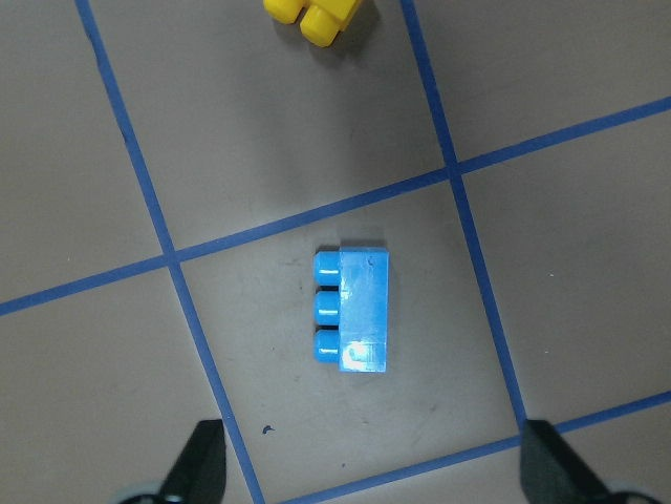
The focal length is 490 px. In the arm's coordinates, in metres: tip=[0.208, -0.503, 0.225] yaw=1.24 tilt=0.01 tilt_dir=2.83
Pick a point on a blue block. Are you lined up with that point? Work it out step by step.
Blue block: at (354, 307)
Spot straight below the gripper: (356, 301)
Offset right in the picture ≈ -0.002 m
Offset up in the picture ≈ -0.004 m
Picture right, in the arm's axes = (cos(yaw), sin(yaw)) = (cos(1.24), sin(1.24)) = (0.325, 0.946)
Picture up, in the arm's axes = (-sin(yaw), cos(yaw)) = (-0.946, 0.325)
Move = offset right · picture right + offset up · picture up = -0.002 · (0.325, 0.946) + (-0.004) · (-0.946, 0.325) = (0.003, -0.003) m
Goal = tip + move = (0.208, -0.503) + (0.003, -0.003) = (0.211, -0.506) m
Distance to move = √(0.003² + (-0.003)²) = 0.004 m
Lined up (within 0.02 m)? 0.004 < 0.02, so yes
